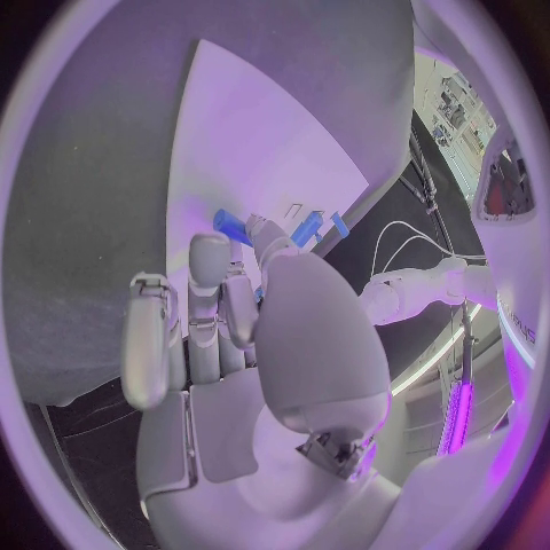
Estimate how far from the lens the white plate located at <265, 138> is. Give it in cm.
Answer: Roughly 8.5 cm
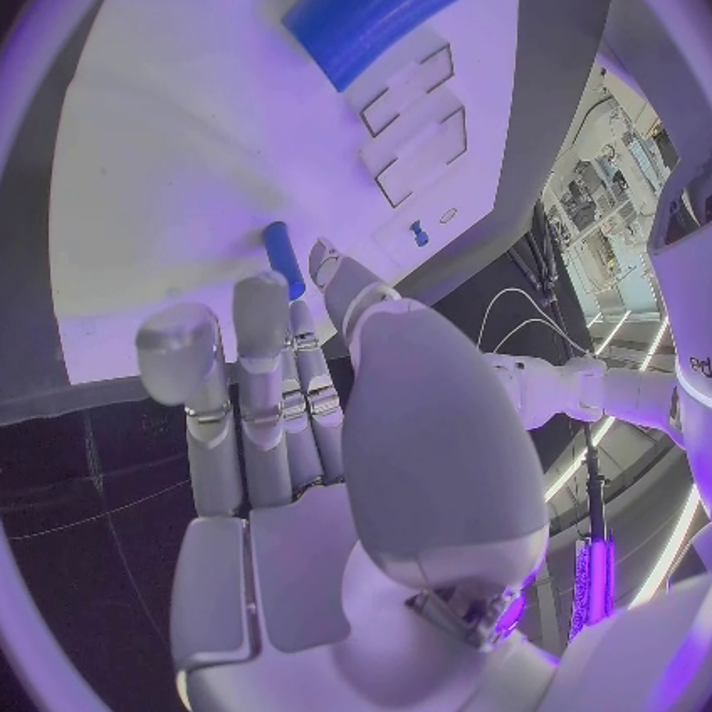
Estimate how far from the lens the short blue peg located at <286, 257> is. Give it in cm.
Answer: Roughly 12.3 cm
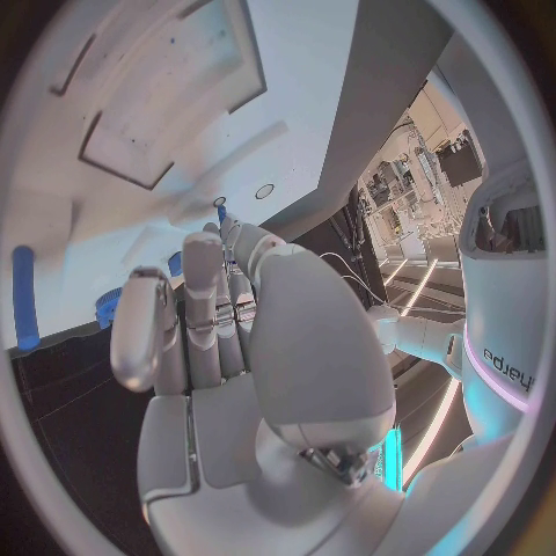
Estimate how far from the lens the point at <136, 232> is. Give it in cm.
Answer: Roughly 9.3 cm
